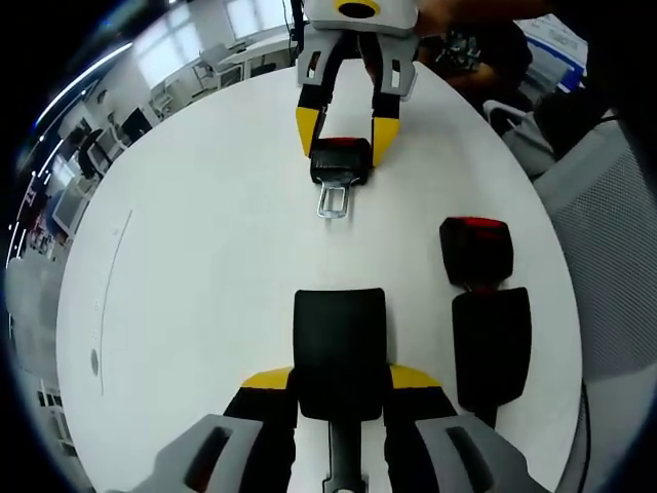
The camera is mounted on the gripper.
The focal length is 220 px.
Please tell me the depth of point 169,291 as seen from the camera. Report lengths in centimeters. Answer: 16.1 centimeters
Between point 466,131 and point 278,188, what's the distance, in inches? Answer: 9.4 inches
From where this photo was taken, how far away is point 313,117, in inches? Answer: 6.0 inches
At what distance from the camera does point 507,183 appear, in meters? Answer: 0.170 meters
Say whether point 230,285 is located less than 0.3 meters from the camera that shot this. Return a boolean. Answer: True
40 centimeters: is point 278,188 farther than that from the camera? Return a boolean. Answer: False
